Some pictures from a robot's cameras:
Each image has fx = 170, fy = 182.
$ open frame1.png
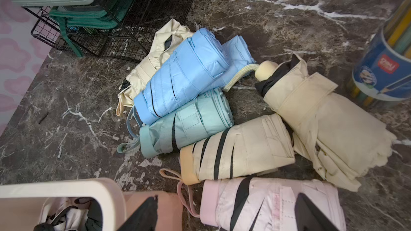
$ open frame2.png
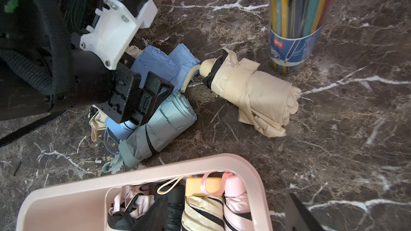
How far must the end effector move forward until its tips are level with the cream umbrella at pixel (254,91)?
about 17.0 cm
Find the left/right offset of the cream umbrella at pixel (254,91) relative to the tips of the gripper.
right: 4.8 cm
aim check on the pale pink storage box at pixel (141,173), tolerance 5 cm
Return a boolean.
false
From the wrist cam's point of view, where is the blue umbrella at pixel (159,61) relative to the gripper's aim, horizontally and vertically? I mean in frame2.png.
left: 10.2 cm, up: 3.5 cm
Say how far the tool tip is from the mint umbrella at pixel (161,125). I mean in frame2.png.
about 22.7 cm
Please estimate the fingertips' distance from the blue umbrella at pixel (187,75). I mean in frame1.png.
about 17.7 cm
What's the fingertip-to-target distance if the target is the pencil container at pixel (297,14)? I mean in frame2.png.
about 17.4 cm
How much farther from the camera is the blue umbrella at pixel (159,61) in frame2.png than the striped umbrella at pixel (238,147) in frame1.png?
6.2 cm
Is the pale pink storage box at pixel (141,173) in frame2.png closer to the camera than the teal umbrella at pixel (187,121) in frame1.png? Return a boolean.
true
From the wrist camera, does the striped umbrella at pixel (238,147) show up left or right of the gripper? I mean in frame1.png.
right
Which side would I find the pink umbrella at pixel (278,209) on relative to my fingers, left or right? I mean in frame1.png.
right
